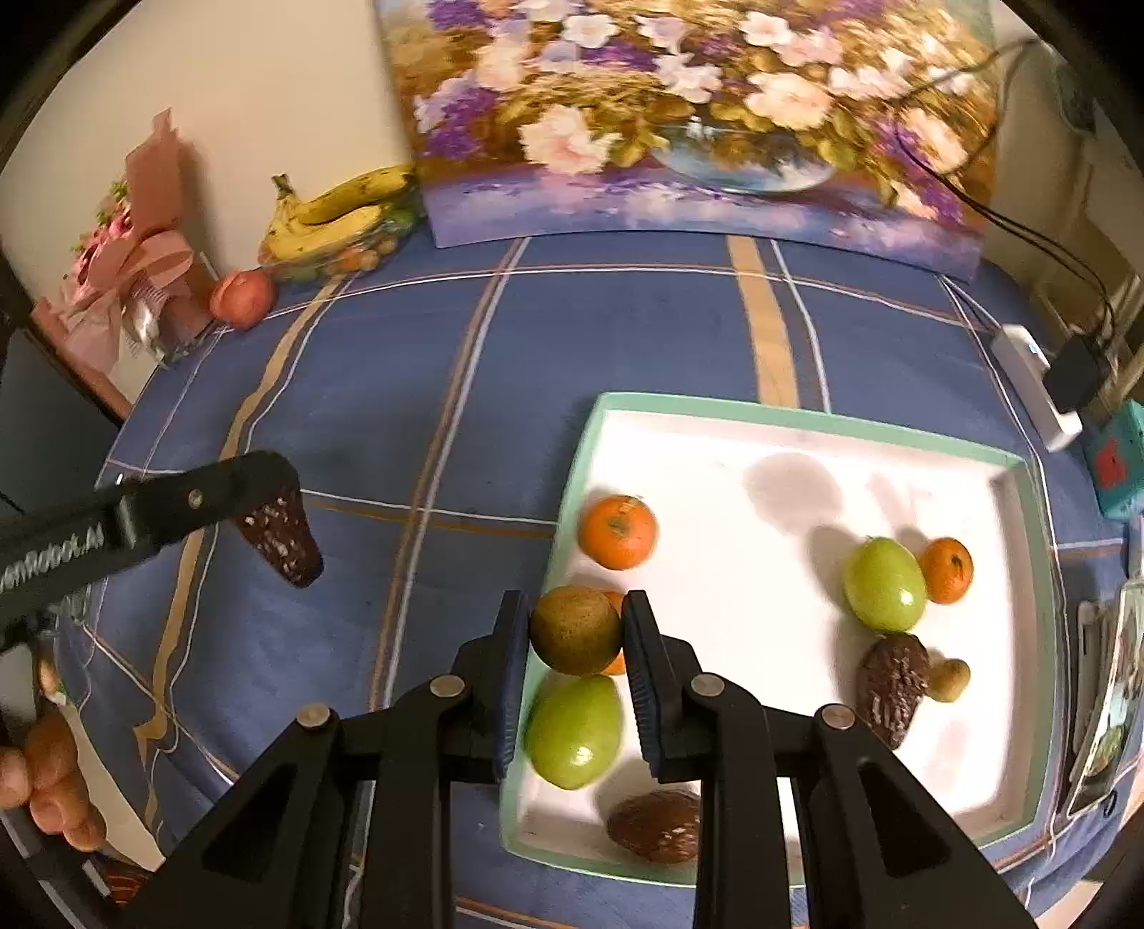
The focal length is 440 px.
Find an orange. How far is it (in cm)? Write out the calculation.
Position in the image: (617, 530)
Endpoints: (592, 506), (645, 559)
Size in the image = √((645 − 592)² + (559 − 506)²) = 75 px
True size ≈ 3.4 cm
Depth = focal length × true size / size in the image = 440 × 3.4 / 75 = 19.9 cm
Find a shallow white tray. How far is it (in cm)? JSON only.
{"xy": [760, 498], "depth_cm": 21.9}
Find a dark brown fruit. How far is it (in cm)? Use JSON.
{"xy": [657, 827], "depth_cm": 13.2}
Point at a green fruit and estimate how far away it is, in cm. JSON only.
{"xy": [884, 579], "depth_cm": 15.6}
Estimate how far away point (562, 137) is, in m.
0.293
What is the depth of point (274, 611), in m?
0.231
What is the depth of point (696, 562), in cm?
20.9
